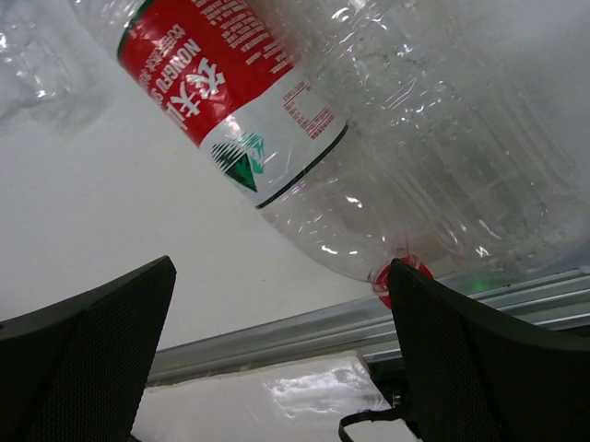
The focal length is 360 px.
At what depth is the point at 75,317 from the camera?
0.286 ft

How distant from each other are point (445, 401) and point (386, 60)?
0.15m

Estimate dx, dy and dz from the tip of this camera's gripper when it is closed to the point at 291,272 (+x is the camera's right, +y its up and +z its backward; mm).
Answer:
(4, -18, -121)

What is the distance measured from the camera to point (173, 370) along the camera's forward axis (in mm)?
403

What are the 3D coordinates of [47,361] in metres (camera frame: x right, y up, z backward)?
(-0.053, -0.029, -0.076)

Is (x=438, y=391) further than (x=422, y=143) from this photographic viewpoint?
No

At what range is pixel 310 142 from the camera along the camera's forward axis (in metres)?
0.15

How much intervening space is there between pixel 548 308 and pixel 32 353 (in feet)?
0.87

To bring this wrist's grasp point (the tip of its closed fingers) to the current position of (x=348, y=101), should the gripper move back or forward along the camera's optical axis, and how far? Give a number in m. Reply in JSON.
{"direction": "forward", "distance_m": 0.044}

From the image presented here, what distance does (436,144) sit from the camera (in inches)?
7.57

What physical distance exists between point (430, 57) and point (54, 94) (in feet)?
0.79

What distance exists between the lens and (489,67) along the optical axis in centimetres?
16.7

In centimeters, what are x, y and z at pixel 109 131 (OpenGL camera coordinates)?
(-12.9, 6.6, -24.8)

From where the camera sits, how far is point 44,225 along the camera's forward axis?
12.73 inches

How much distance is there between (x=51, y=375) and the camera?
77mm

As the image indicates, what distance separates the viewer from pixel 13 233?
344mm

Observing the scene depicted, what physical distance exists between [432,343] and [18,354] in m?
0.10

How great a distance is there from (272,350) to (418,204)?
19.6 centimetres

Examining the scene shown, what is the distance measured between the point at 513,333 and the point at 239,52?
133mm

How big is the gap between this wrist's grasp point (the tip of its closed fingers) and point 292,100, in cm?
7.0

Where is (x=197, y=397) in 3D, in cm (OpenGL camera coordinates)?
(-11.1, -19.4, -40.8)

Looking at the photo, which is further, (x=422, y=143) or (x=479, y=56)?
(x=422, y=143)

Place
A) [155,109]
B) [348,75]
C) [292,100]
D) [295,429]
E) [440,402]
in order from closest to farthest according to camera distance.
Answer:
[440,402] → [292,100] → [348,75] → [155,109] → [295,429]

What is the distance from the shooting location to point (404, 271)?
131mm

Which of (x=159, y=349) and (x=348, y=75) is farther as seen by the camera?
(x=159, y=349)

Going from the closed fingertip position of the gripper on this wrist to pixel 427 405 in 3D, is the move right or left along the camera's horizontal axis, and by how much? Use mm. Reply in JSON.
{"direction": "right", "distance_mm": 45}

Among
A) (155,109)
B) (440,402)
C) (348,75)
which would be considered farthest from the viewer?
(155,109)
